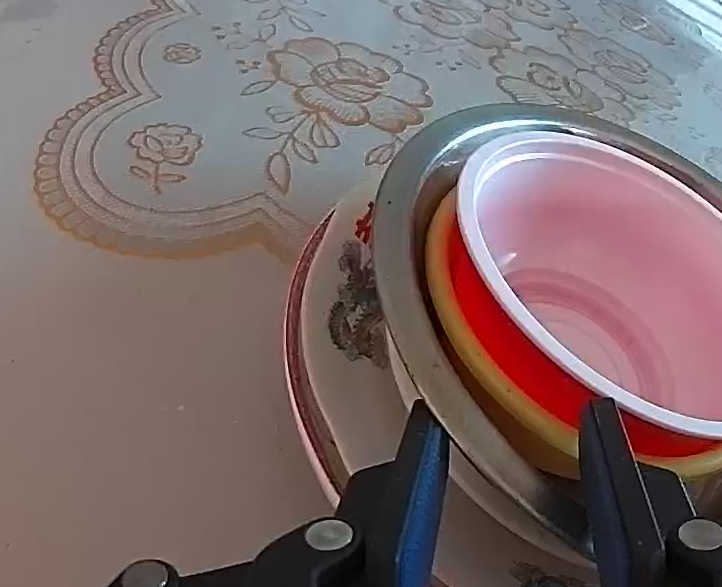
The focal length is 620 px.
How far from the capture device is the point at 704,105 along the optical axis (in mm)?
447

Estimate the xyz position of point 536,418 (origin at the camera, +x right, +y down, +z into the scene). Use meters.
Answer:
(0.035, 0.026, 0.119)

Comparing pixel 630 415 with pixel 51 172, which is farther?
pixel 51 172

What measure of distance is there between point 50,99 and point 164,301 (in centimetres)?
12.9

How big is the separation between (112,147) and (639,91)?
1.244 feet

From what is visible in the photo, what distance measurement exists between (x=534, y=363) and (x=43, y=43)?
0.968 feet

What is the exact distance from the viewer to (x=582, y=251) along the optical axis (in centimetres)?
19.3

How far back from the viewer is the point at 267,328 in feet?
0.672

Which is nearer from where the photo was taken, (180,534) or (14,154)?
(180,534)

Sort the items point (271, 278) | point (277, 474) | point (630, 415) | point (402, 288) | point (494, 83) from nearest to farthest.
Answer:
point (630, 415) < point (402, 288) < point (277, 474) < point (271, 278) < point (494, 83)

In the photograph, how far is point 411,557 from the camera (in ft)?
0.263

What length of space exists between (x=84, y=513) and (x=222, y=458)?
4.5 cm

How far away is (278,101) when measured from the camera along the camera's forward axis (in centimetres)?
28.8

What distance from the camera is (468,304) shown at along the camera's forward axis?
0.439 feet

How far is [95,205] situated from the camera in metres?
0.219

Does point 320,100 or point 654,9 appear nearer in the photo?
point 320,100

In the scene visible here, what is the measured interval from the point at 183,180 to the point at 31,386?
0.105 m

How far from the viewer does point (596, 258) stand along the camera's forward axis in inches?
7.63

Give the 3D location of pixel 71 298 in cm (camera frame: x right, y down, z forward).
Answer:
(-9.9, 0.3, 19.2)

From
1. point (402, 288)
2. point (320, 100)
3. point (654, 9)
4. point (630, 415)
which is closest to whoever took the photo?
point (630, 415)

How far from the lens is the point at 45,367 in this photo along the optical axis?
0.174 m

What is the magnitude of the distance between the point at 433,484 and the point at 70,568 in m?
0.109

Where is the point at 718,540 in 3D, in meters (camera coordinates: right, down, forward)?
(0.046, 0.034, 0.067)
